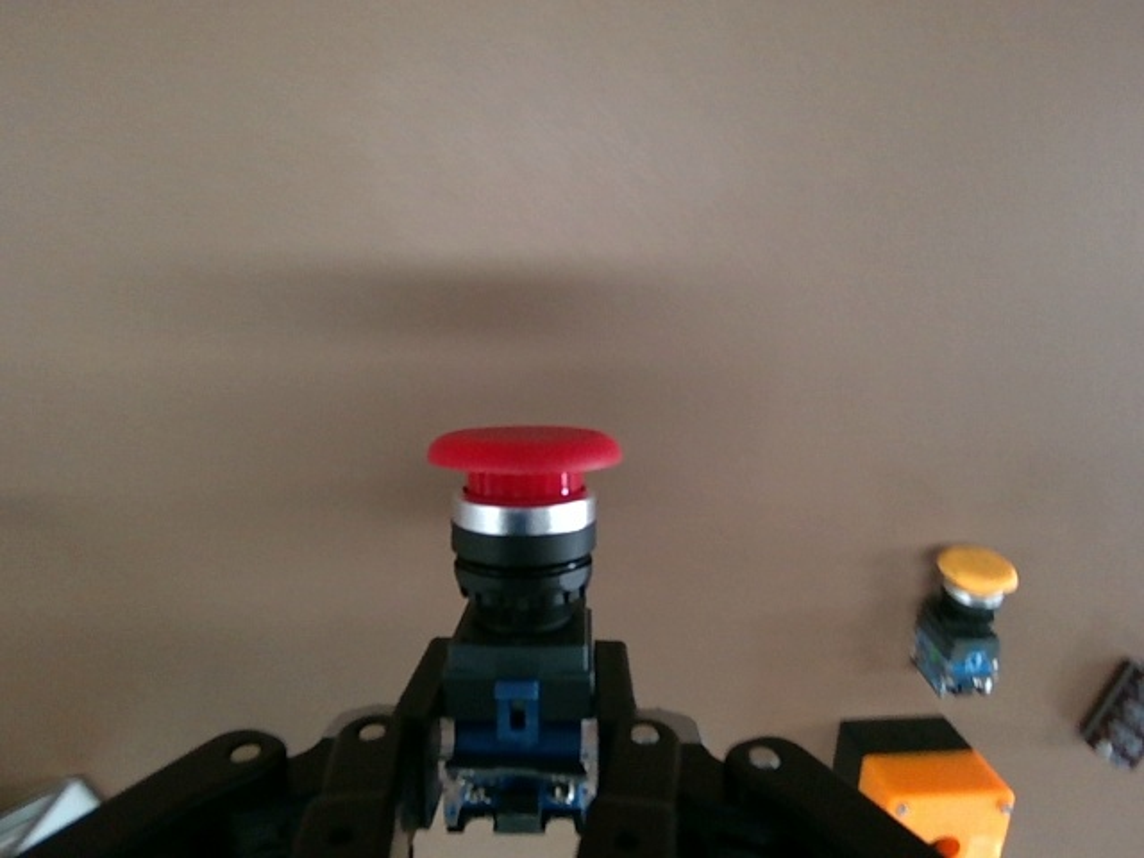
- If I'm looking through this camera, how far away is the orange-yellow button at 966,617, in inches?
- 14.9 in
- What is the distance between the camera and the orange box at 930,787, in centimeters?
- 37.8 cm
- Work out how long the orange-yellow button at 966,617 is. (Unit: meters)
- 0.087 m
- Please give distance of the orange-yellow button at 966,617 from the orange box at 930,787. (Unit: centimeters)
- 9.6 cm
